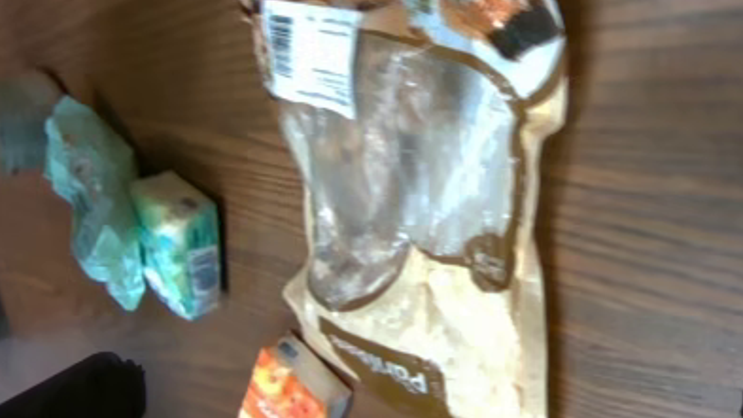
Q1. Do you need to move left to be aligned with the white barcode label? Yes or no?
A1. Yes

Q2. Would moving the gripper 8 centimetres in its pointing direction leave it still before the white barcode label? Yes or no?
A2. Yes

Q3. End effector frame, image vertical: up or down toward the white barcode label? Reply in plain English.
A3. In my own camera frame, to point at the white barcode label I have to go up.

